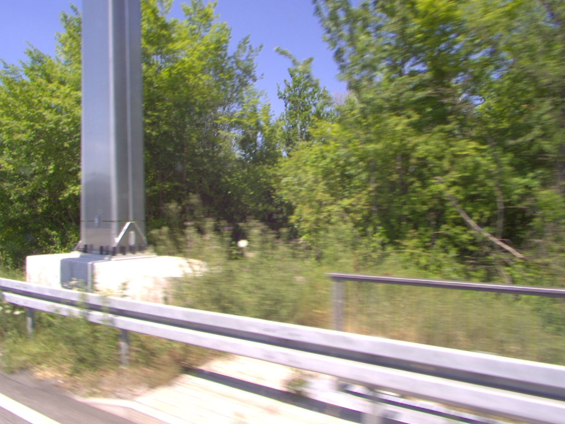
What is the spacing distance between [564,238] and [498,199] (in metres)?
1.72

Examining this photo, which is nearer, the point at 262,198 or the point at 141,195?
the point at 141,195

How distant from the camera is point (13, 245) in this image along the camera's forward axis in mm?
11676

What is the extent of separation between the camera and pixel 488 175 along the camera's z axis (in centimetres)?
792

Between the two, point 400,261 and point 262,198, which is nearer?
point 400,261

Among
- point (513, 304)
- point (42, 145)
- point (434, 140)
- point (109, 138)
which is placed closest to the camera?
point (513, 304)

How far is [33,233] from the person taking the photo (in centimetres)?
1253

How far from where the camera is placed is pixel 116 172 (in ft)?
23.8

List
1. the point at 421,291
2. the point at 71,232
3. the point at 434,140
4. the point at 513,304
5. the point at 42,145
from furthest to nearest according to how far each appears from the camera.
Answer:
the point at 71,232, the point at 42,145, the point at 434,140, the point at 513,304, the point at 421,291

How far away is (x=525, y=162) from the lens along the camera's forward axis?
9318mm

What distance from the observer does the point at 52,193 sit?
490 inches

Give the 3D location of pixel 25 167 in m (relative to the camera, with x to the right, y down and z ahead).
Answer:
(-6.31, -1.04, 9.32)

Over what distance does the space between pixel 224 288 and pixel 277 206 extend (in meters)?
8.63

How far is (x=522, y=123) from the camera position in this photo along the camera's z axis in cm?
905

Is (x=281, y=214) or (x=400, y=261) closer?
(x=400, y=261)

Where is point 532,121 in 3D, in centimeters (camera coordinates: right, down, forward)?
(534, -185, 865)

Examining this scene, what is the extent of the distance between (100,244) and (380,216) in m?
6.07

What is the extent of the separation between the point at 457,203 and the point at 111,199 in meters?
7.22

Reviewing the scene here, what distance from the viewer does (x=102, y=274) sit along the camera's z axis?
6526 mm

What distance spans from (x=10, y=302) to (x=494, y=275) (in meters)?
8.34

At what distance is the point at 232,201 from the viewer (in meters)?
14.3

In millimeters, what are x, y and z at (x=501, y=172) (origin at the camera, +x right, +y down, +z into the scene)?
(4250, -743, 7801)

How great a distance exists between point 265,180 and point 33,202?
712 centimetres
